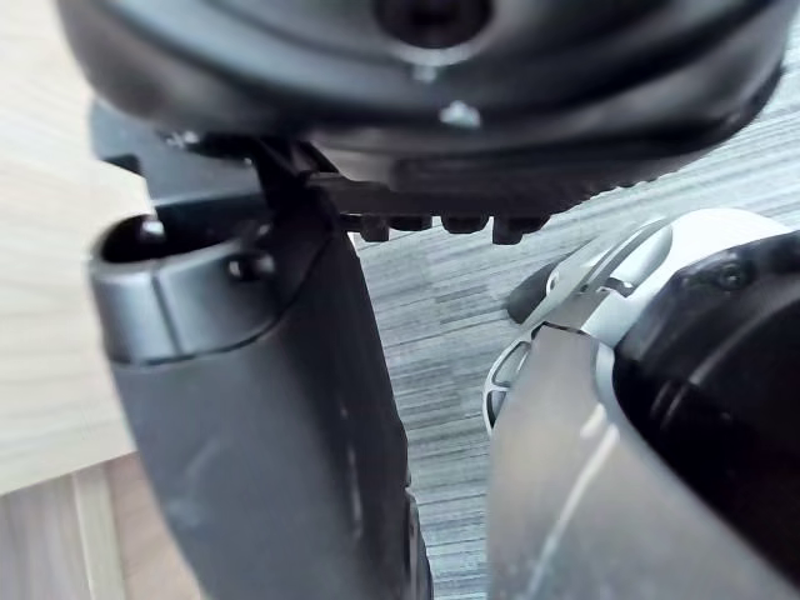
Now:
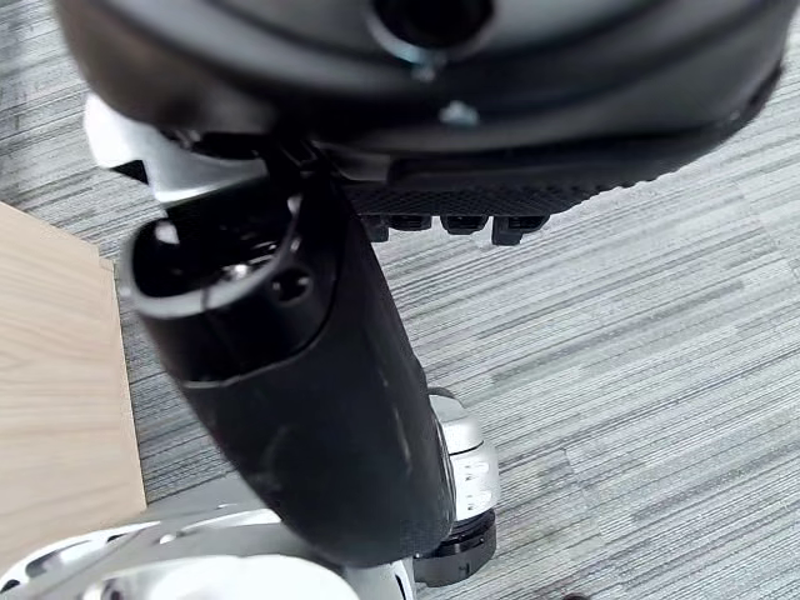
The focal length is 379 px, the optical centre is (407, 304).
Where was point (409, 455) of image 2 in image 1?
on the gripper
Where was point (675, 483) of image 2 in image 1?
out of view
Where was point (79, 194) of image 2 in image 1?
hidden
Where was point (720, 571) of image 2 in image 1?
out of view
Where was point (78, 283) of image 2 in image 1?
hidden
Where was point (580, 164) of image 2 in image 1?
on the gripper
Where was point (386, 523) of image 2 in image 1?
on the gripper
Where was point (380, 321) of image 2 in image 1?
on the gripper
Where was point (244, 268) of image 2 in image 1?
moved
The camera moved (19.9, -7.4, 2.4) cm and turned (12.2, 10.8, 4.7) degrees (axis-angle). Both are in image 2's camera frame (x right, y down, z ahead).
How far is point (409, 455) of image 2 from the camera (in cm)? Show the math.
Same point in image 1: it moves with the camera, so can't triangulate
Depth by eye ≈ 8.0 cm
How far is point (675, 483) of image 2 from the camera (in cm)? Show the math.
Same point in image 1: out of view, so can't triangulate
Depth by eye ≈ 52.6 cm
